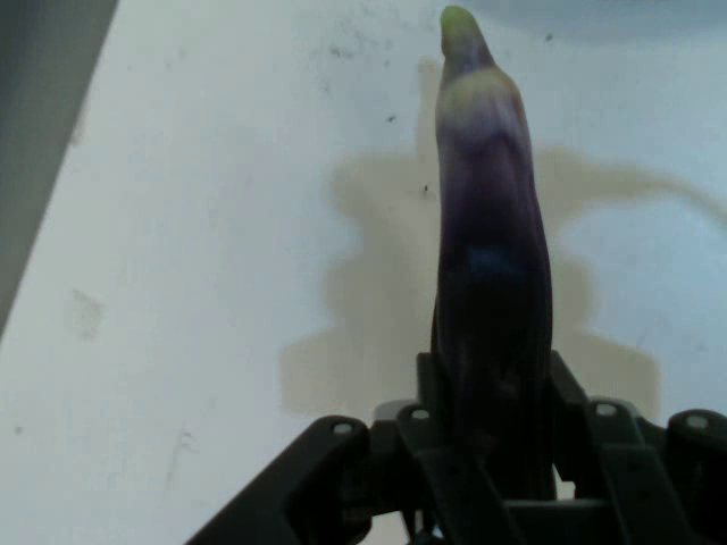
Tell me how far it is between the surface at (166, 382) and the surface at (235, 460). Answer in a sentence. A string stretched from the surface at (166, 382) to the surface at (235, 460) would measure 4.8 centimeters.
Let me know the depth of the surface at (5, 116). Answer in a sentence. The range from the camera to the surface at (5, 116) is 32.4 centimeters.
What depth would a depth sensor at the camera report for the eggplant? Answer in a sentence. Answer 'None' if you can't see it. The distance from the camera to the eggplant is 16.0 centimeters.
